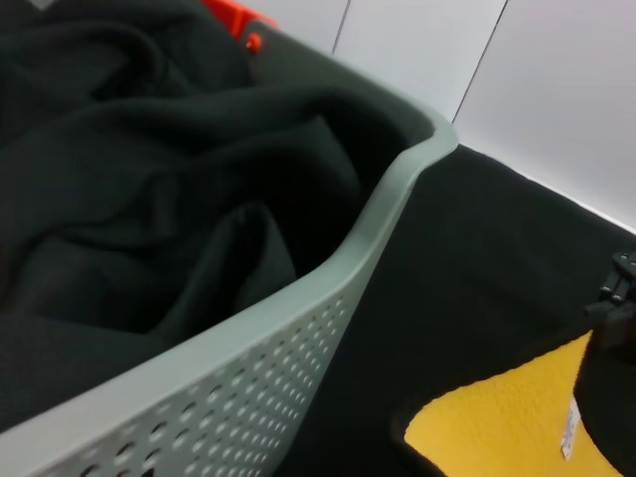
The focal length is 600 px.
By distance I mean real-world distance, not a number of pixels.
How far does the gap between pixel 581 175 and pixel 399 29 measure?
1.019ft

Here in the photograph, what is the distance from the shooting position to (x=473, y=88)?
84.0 centimetres

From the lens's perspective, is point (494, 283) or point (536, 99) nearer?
point (494, 283)

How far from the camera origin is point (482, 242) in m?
0.630

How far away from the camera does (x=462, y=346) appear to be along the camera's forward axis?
0.468 metres

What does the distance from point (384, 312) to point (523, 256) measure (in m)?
0.227

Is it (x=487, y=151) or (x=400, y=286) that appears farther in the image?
(x=487, y=151)

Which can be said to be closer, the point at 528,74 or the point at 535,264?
the point at 535,264

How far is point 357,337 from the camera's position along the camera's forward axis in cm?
43.9

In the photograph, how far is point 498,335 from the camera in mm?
495

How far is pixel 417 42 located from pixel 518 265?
0.998 ft

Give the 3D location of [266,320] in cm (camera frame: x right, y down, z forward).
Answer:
(-1.2, 2.1, 16.1)

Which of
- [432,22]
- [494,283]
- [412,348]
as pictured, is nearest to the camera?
[412,348]

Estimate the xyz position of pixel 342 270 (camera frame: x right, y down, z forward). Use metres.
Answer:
(0.010, 0.009, 0.189)

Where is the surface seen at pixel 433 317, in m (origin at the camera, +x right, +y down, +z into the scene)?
(0.099, 0.062, 0.490)

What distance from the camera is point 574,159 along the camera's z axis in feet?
2.649

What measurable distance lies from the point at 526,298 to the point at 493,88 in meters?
0.378

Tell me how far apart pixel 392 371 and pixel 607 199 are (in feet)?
1.730

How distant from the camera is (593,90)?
0.777m

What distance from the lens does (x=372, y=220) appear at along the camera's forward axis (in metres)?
0.197

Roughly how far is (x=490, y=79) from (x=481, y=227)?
26.7 centimetres

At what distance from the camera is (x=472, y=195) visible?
0.740m

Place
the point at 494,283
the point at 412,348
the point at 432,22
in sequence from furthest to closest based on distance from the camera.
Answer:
the point at 432,22, the point at 494,283, the point at 412,348
